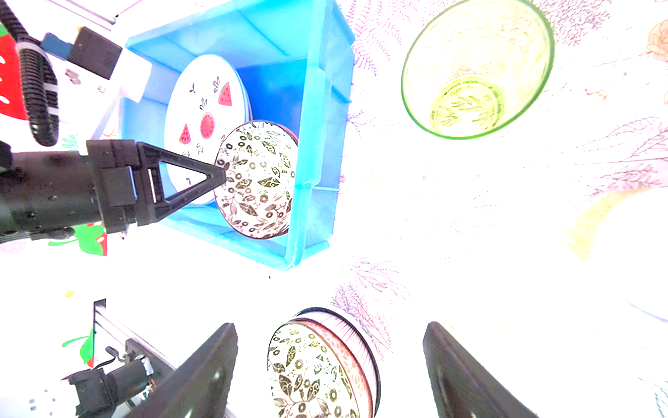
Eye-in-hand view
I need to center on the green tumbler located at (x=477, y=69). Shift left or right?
Right
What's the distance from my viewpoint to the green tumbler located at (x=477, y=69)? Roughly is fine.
About 22 centimeters
